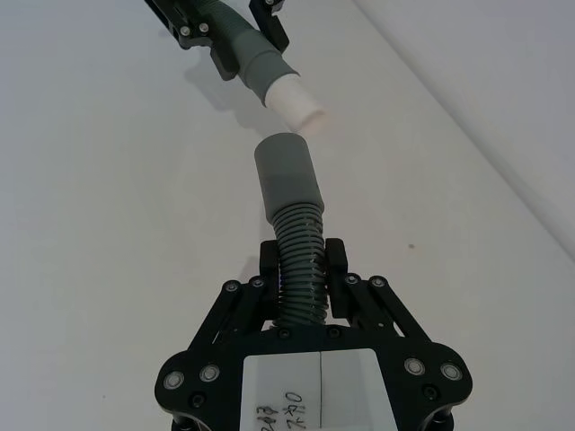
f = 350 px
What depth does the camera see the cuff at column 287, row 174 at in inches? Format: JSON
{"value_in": 6.6}

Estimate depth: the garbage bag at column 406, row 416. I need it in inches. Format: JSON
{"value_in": null}

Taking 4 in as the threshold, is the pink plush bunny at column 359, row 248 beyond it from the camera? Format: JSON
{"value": null}

